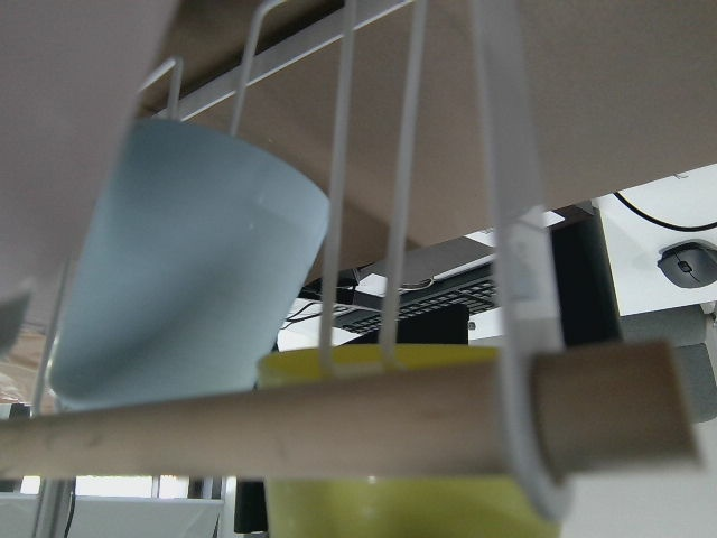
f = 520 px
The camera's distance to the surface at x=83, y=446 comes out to 0.094 meters.
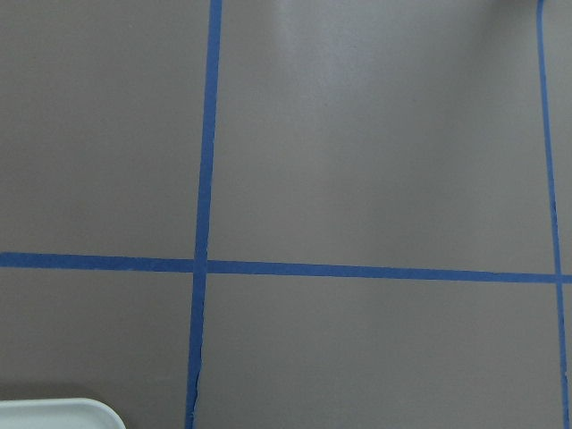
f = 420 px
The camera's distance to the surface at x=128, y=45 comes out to 0.320 meters.
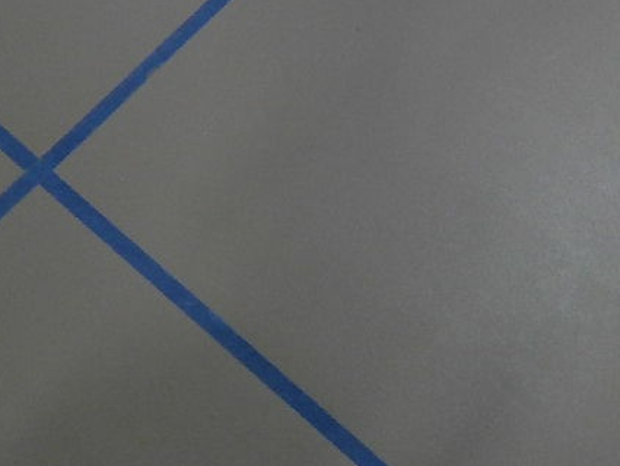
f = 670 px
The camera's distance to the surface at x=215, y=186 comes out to 0.372 meters.
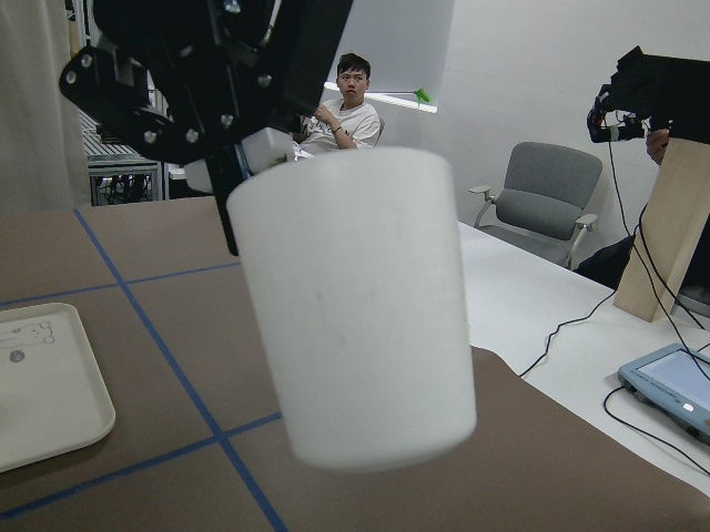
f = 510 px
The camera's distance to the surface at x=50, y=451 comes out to 0.500 meters.
